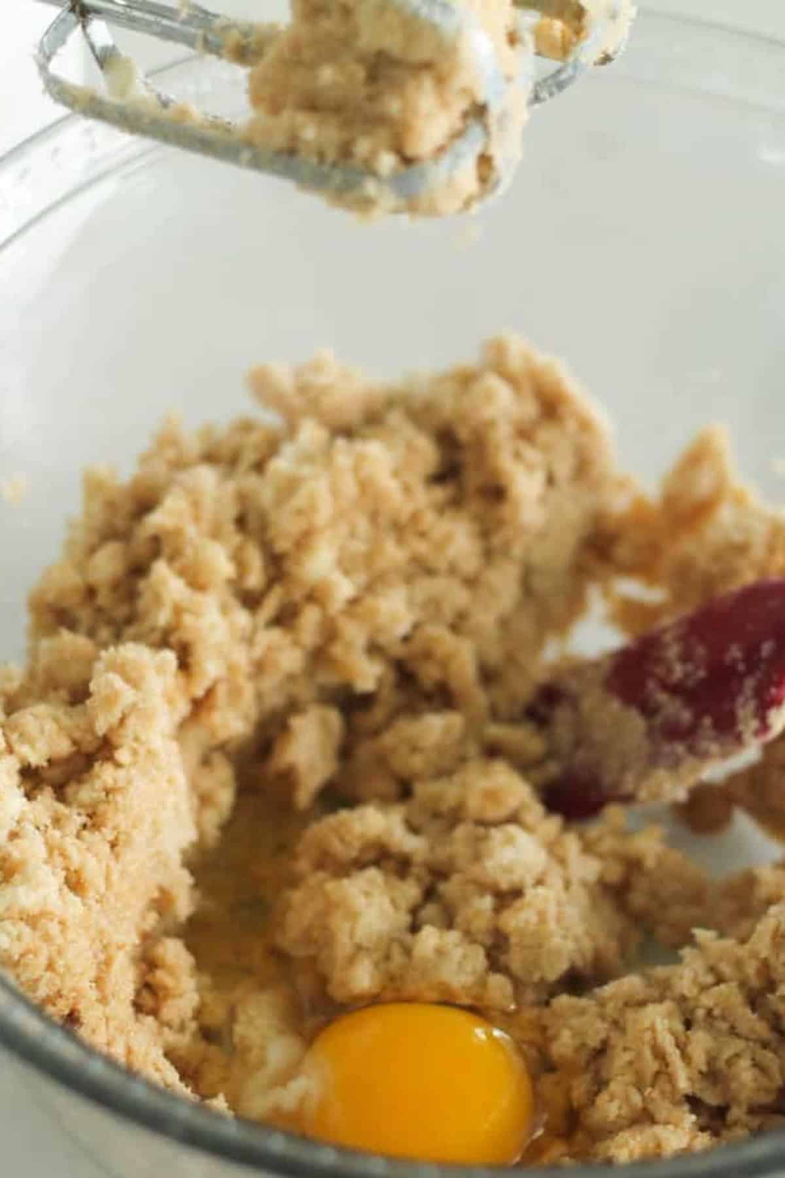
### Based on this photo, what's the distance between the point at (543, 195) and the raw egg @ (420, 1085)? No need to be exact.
8 inches

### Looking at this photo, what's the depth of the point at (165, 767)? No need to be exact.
15 inches

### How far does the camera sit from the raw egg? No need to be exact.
14 inches

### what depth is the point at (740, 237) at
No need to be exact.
18 inches

